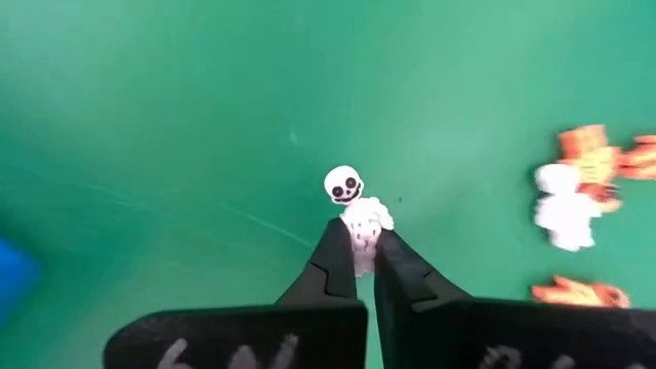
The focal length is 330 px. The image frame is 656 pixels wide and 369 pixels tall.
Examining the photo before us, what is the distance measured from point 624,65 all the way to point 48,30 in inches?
9.83

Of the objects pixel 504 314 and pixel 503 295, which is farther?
pixel 503 295

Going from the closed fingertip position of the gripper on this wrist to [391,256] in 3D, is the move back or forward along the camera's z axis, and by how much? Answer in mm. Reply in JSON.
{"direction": "back", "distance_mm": 29}

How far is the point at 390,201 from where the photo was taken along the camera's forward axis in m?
0.146

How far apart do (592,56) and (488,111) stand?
5.7 cm

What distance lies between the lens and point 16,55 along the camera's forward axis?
0.130 metres

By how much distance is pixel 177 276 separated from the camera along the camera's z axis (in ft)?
0.451

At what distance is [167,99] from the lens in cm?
13.6

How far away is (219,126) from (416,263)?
3.92 inches

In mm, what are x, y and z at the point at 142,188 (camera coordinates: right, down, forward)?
(-77, 1, 136)

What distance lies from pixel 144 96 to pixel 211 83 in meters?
0.028

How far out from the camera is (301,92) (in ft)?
0.461

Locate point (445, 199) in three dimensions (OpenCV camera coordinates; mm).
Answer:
(51, 6, 148)

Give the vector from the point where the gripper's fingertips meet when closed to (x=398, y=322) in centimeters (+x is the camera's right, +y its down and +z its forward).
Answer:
(0.4, 1.0, -4.0)

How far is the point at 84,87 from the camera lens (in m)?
0.132

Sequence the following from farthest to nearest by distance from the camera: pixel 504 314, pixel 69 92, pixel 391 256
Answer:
pixel 69 92 > pixel 391 256 > pixel 504 314

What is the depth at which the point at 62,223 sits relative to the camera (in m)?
0.132

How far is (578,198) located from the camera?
5.46 inches

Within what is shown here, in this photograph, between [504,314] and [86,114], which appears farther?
[86,114]

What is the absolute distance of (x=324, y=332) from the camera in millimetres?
37

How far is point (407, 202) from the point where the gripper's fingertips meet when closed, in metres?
0.046

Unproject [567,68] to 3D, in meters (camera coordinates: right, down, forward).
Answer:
(0.108, -0.053, 0.150)

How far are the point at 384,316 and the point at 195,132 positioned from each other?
104 mm

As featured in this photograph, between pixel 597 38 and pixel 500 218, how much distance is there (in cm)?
9.4

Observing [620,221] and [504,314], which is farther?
[620,221]

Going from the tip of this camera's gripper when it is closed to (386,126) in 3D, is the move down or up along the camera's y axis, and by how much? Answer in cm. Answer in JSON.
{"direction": "up", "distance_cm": 4.4}

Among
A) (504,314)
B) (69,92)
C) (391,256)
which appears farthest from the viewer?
(69,92)
